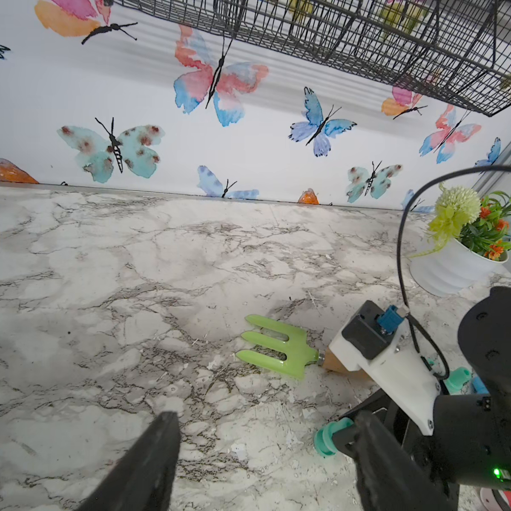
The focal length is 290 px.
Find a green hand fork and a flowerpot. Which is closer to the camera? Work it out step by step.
Green hand fork: pixel (302, 355), depth ≈ 37.5 cm
Flowerpot: pixel (447, 270), depth ≈ 49.9 cm
Depths: 37.5 < 49.9
Closer to the camera: green hand fork
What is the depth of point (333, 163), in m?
0.622
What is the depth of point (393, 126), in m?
0.603
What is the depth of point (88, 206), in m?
0.451
